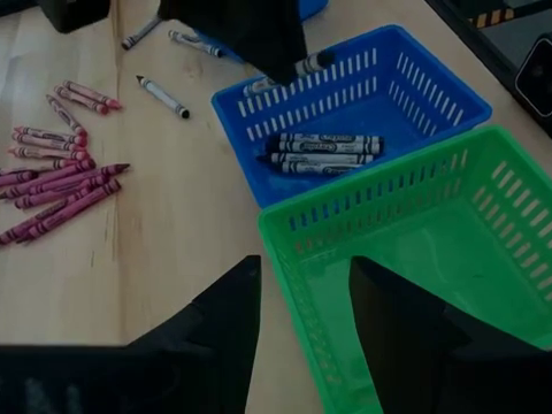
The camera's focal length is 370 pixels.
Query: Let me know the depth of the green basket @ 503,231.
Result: 22.9 cm
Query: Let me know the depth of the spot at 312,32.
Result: 38.5 cm
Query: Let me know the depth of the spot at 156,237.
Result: 28.1 cm
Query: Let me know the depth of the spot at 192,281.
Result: 25.8 cm
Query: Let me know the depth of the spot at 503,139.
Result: 21.1 cm
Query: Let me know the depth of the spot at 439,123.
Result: 26.5 cm
